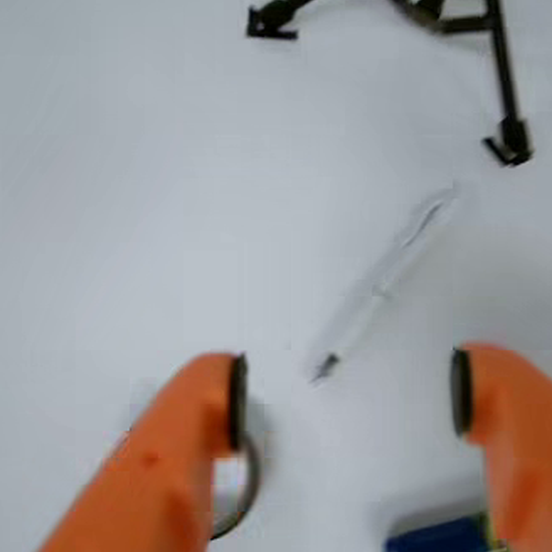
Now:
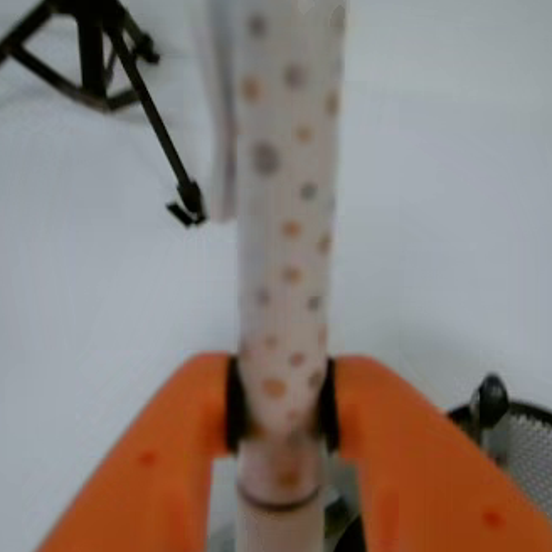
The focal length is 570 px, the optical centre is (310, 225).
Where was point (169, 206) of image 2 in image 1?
[484, 140]
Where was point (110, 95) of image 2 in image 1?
[447, 17]
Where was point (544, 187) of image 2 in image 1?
out of view
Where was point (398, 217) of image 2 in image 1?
out of view
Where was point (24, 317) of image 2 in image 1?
[349, 232]
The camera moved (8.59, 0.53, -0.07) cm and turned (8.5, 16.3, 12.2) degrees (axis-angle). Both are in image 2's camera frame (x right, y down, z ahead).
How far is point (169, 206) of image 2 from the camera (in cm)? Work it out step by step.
Match in image 1: (484, 140)
Lens distortion: small
With the camera's turn undone = (484, 140) rotated by (-8.5, -16.3, -12.2) degrees = (305, 211)
Disparity in x = 305 - 169 = 136 px
Pixels from centre = 305 - 310 = -5 px
Depth = (focal length * move right - pixels from centre * move ahead) / disparity = (570 * 8.59 - (-5) * (-0.07)) / 136 = (4896.3 - 0.35) / 136 = 4895.95 / 136 = 36.0 cm
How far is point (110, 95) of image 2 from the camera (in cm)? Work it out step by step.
Match in image 1: (447, 17)
Lens distortion: small
With the camera's turn undone = (447, 17) rotated by (-8.5, -16.3, -12.2) degrees = (246, 105)
Disparity in x = 246 - 110 = 136 px
Pixels from centre = 246 - 310 = -64 px
Depth = (focal length * move right - pixels from centre * move ahead) / disparity = (570 * 8.59 - (-64) * (-0.07)) / 136 = (4896.3 - 4.48) / 136 = 4891.82 / 136 = 36.0 cm
